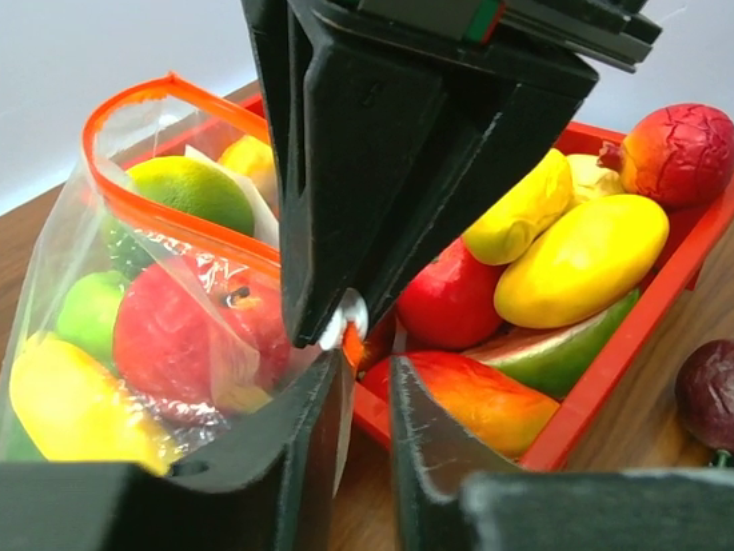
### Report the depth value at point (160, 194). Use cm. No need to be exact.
Point (160, 194) sits about 23 centimetres away.

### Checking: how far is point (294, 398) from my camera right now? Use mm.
The depth is 111 millimetres.

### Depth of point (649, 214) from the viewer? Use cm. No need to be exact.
That's 30 centimetres.

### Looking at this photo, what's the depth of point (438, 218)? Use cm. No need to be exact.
11 centimetres or so.

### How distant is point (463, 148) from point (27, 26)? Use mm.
The distance is about 666 millimetres.

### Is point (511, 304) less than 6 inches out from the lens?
No

